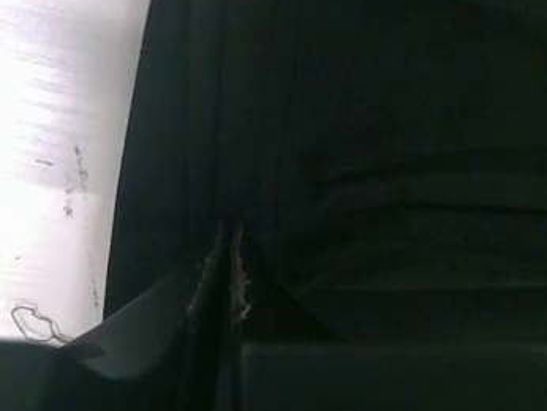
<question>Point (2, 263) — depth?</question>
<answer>Looks like 15.6 centimeters.</answer>
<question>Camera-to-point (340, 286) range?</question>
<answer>Approximately 17.6 centimeters.</answer>
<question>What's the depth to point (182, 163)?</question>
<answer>Somewhere near 14.7 centimeters.</answer>
